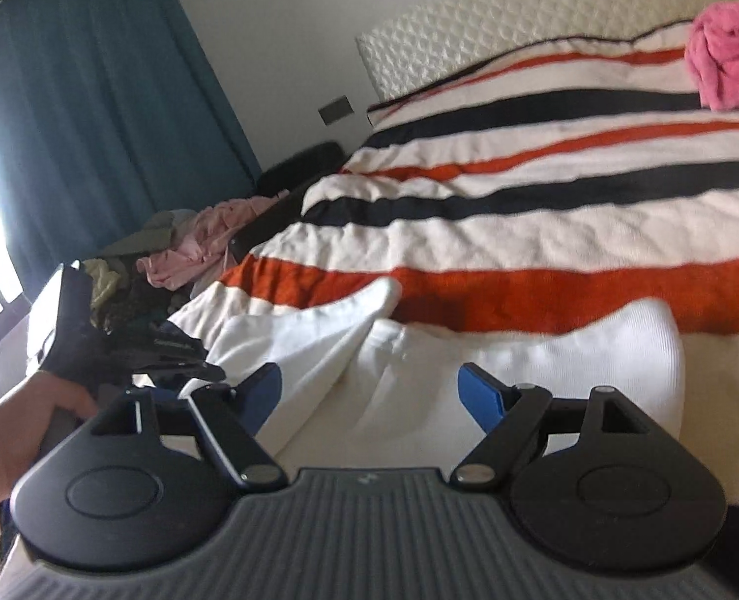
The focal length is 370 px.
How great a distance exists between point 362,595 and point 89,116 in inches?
77.61

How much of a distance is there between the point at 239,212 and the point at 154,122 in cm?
80.2

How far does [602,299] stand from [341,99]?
57.78 inches

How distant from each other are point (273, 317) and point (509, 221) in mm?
311

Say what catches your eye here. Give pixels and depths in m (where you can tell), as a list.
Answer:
- crumpled pink garment (723,61)
- headboard (487,32): 0.855 m

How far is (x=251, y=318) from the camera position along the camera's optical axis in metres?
0.467

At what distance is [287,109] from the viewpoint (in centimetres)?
157.0

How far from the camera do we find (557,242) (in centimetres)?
33.0

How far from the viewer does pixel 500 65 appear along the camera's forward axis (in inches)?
31.83

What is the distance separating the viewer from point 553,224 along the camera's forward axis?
357mm

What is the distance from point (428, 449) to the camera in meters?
0.207

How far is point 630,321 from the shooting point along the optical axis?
0.168m

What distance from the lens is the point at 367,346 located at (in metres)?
0.277

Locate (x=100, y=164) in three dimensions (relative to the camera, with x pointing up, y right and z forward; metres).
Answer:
(0.608, -1.251, 1.269)

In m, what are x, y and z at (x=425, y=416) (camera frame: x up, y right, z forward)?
(-0.077, 0.037, 0.230)

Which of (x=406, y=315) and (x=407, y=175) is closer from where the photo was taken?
(x=406, y=315)

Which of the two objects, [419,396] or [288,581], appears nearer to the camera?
[288,581]

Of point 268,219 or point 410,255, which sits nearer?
point 410,255
